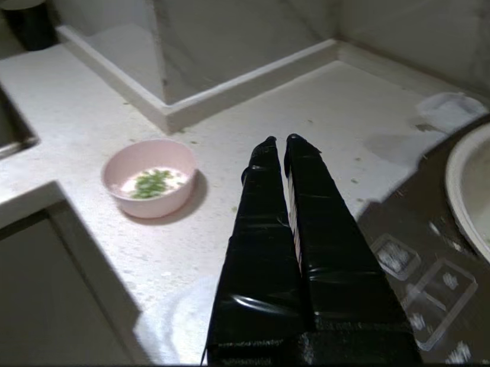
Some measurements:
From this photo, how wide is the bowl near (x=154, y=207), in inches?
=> Roughly 4.7 in.
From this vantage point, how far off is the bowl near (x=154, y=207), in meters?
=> Roughly 0.460 m.
